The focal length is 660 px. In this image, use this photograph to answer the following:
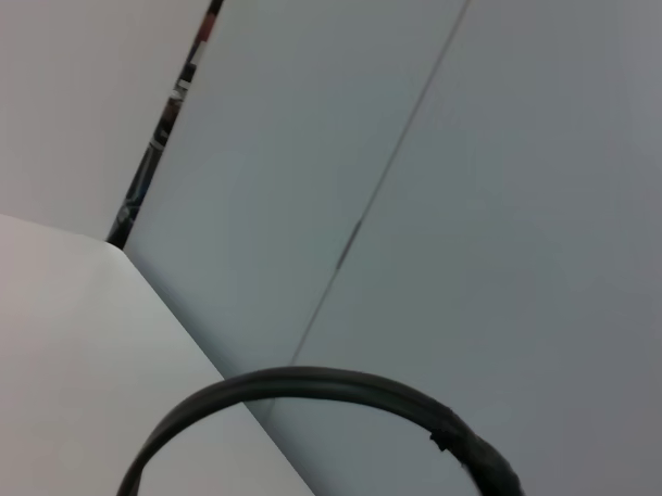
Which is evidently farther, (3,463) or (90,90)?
(90,90)

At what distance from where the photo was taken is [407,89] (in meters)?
0.560

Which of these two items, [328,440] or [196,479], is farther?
[328,440]

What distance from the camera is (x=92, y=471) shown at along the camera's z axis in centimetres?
42.4

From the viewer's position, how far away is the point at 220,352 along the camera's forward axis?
682 mm

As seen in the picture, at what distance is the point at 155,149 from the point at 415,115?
0.446 m

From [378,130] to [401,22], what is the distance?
9.7cm

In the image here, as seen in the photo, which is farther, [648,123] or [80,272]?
[80,272]

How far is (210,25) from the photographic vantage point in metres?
0.837

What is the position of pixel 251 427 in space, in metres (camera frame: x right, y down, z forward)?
(-0.070, 0.158, 0.579)

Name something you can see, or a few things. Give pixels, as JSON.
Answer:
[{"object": "handle", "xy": [328, 392]}]

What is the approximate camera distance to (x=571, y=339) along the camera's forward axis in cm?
40.9

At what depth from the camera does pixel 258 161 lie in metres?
0.701

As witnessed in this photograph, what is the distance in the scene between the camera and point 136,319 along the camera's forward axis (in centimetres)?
68.2

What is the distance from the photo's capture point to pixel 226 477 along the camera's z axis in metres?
0.489

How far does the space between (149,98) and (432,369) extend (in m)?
0.518

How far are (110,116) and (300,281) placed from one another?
35.3 centimetres

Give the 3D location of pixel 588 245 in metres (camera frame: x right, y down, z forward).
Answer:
(0.161, -0.001, 0.413)
